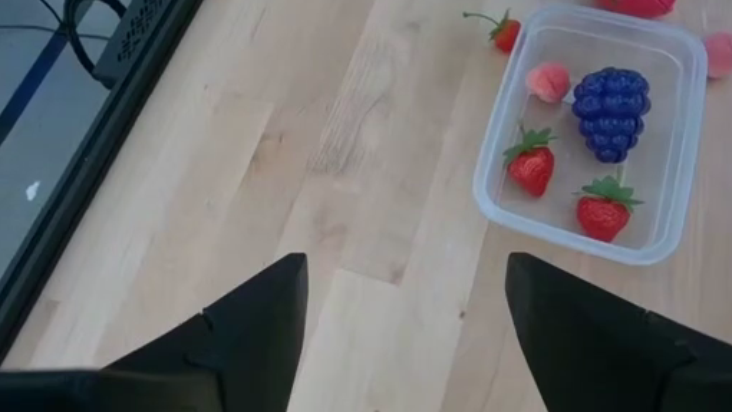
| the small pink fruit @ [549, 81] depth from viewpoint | 339 mm. |
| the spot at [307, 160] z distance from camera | 365 mm. |
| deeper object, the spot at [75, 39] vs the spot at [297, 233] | The spot at [75, 39]. |
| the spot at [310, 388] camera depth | 308 mm. |
